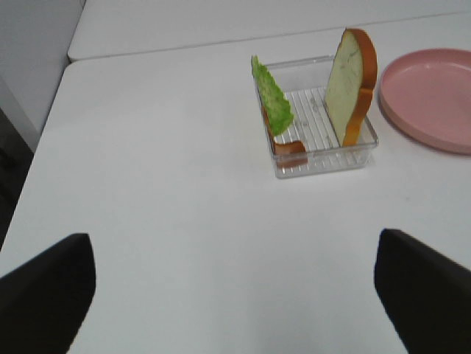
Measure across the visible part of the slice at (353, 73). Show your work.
Actual span ≈ 14.4 cm
Opposite edges: (338, 140), (363, 31)
Span in pixels = √((363 - 338)² + (140 - 31)²) = 112 px
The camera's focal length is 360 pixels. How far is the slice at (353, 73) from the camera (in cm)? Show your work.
Distance from the camera = focal length · actual span / span in pixels = 360 · 14.4 / 112 = 46.3 cm
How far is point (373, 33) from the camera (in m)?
0.688
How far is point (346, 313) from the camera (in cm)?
37.2
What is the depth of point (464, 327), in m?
0.080
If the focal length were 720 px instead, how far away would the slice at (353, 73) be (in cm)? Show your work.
Distance from the camera = focal length · actual span / span in pixels = 720 · 14.4 / 112 = 92.6 cm
